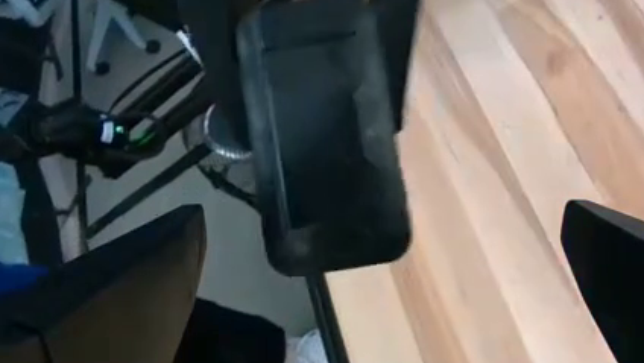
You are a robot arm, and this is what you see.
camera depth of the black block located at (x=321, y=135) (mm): 100
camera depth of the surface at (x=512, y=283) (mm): 348
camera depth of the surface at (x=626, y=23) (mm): 333
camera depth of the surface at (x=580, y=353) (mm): 314
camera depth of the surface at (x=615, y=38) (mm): 335
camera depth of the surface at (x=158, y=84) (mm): 639
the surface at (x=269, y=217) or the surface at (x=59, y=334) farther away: surface at (x=269, y=217)
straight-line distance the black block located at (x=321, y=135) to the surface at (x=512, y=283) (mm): 294
